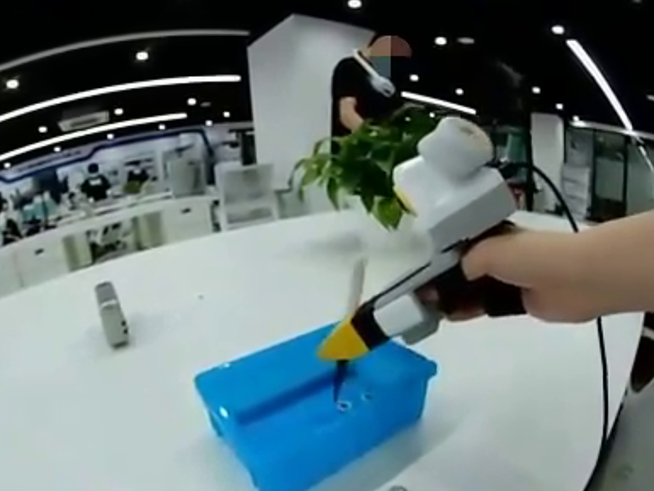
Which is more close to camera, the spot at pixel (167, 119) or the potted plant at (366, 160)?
The potted plant at (366, 160)
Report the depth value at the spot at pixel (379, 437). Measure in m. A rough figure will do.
0.24 m
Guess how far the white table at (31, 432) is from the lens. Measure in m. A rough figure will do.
0.24 m
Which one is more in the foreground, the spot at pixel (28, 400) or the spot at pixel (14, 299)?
The spot at pixel (28, 400)
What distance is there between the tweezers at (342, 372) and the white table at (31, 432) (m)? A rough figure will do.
0.33 m
